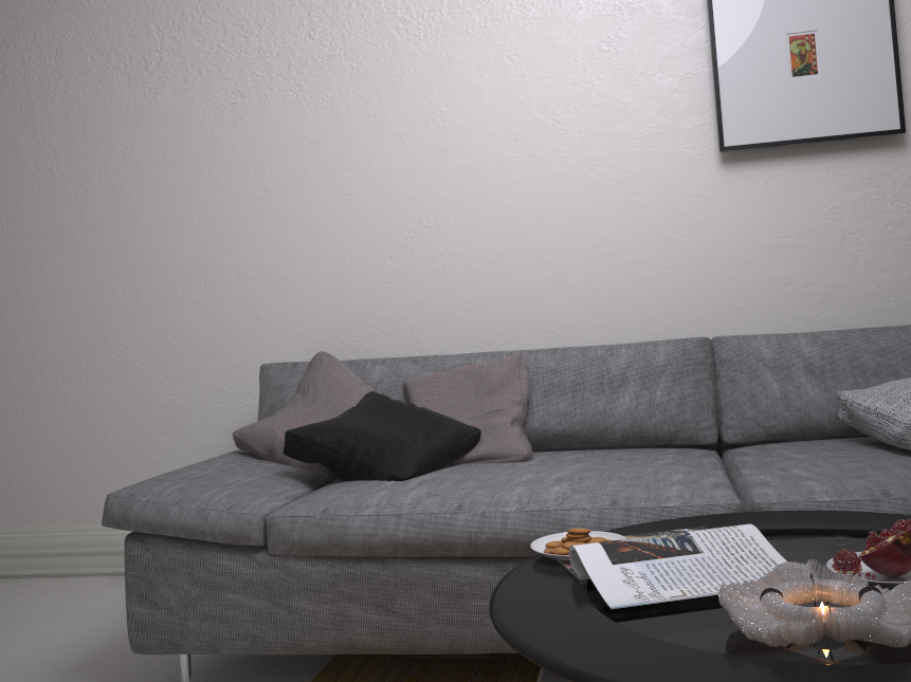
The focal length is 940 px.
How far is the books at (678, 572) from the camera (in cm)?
151.6
